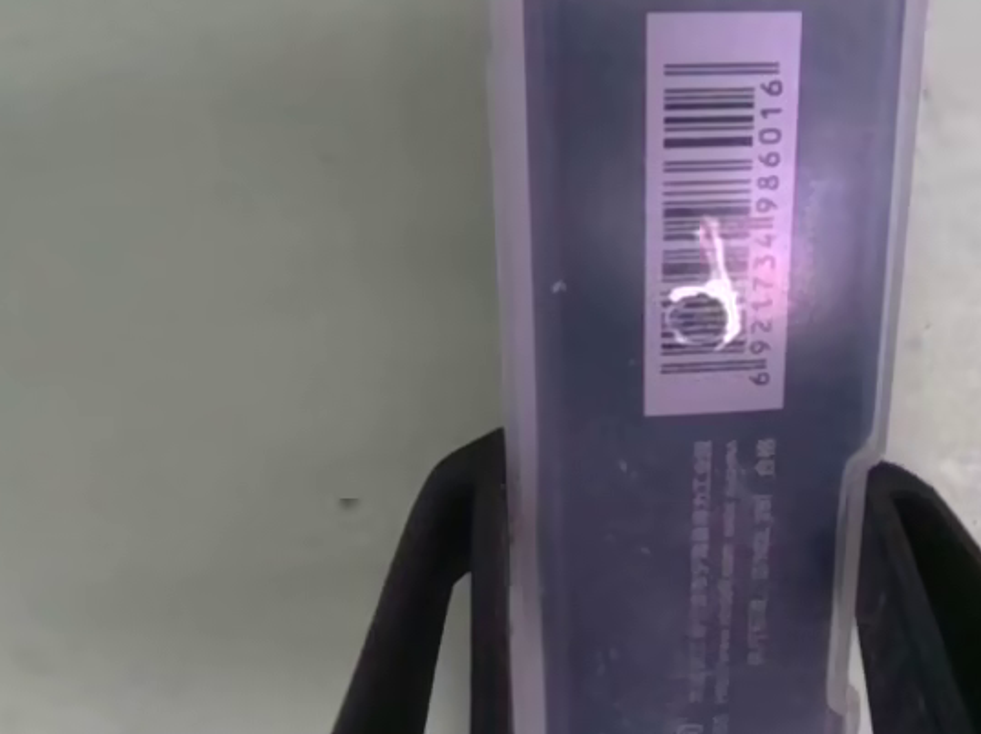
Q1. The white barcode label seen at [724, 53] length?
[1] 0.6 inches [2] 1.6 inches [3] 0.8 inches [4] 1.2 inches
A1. [2] 1.6 inches

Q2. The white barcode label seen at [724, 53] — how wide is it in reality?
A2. 0.6 inches.

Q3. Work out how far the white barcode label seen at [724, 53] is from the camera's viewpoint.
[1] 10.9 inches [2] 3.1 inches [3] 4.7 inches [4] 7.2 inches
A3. [3] 4.7 inches

